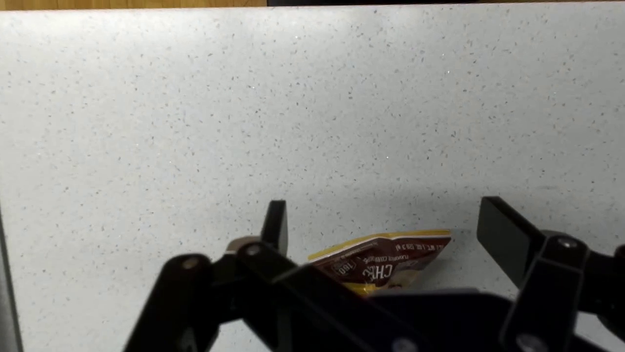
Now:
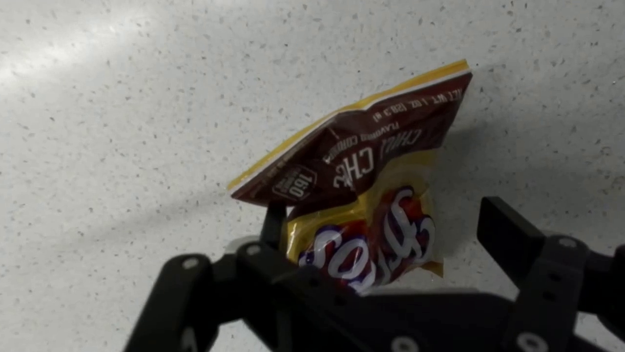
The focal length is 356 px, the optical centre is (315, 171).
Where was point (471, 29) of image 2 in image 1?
[458, 207]
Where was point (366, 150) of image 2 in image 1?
[389, 266]
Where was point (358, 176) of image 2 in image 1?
[381, 277]
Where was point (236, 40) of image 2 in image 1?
[328, 168]
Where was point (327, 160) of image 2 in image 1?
[366, 261]
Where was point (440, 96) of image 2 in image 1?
[432, 246]
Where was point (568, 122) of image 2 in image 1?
[495, 274]
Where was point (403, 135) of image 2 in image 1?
[408, 262]
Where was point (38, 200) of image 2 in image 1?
[164, 213]
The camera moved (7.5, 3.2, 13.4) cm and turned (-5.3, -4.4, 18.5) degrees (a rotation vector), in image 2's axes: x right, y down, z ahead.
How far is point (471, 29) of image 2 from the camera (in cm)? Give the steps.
Match in image 1: (458, 207)
Lens distortion: small
Corrected for the turn = (458, 207) rotated by (5.3, 4.4, -18.5) degrees = (489, 122)
Parallax in y = 122 − 29 = 93 px
Pixels from centre = 122 − 171 = -49 px
Depth = (focal length × move down − pixels from centre × move ahead) ÷ parallax = (356 × 3.2 − (-49) × 13.4) ÷ 93 = (1139.2 − (-656.6)) ÷ 93 = 1795.8 ÷ 93 = 19.3 cm
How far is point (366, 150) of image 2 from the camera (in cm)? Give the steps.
Match in image 1: (389, 266)
Lens distortion: small
Corrected for the turn = (389, 266) rotated by (5.3, 4.4, -18.5) degrees = (438, 201)
Parallax in x = 438 − 366 = 72 px
Pixels from centre = 438 − 315 = 123 px
Depth = (focal length × move right − pixels from centre × move ahead) ÷ parallax = (356 × 7.5 − 123 × 13.4) ÷ 72 = (2670 − 1648.2) ÷ 72 = 1021.8 ÷ 72 = 14.2 cm
